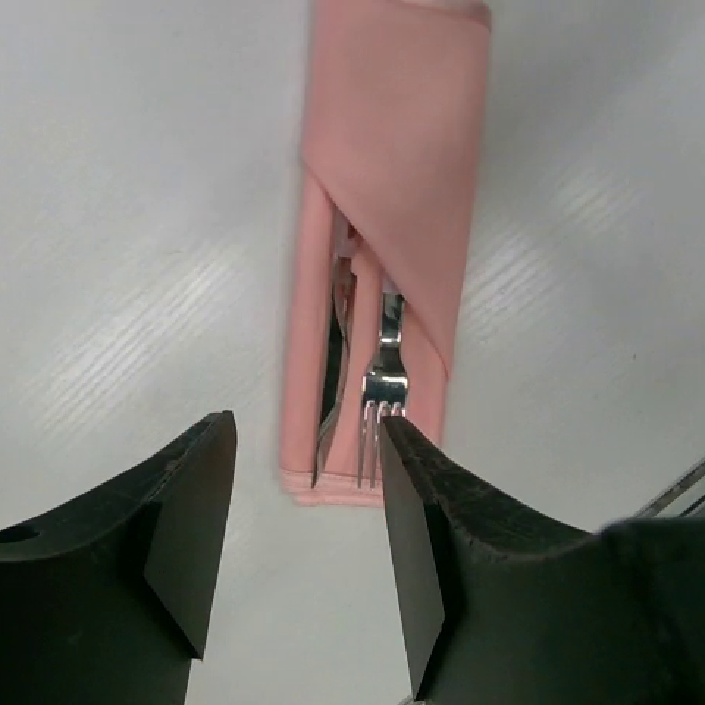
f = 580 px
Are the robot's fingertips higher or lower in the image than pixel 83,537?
higher
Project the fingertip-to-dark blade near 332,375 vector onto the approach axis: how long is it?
98 millimetres
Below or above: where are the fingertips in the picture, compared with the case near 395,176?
below
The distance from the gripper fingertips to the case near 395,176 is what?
160 millimetres
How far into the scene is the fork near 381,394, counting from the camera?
297 millimetres
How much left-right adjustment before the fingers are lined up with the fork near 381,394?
right by 33 millimetres
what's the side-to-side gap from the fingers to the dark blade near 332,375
right by 8 millimetres
